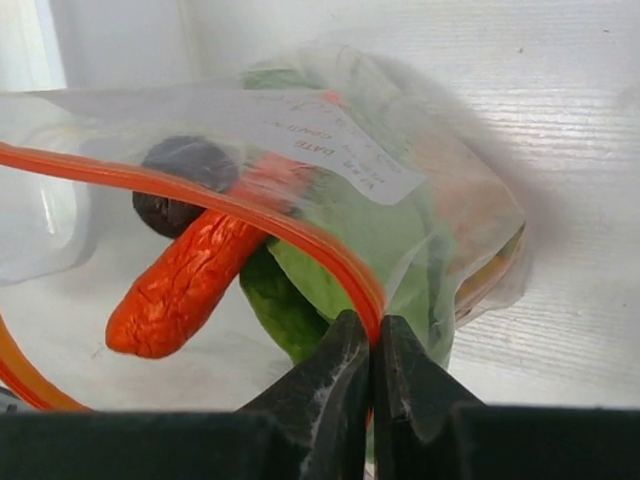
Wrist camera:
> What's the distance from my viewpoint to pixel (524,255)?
~33 cm
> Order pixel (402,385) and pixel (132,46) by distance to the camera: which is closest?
pixel (402,385)
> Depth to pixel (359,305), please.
~13 cm
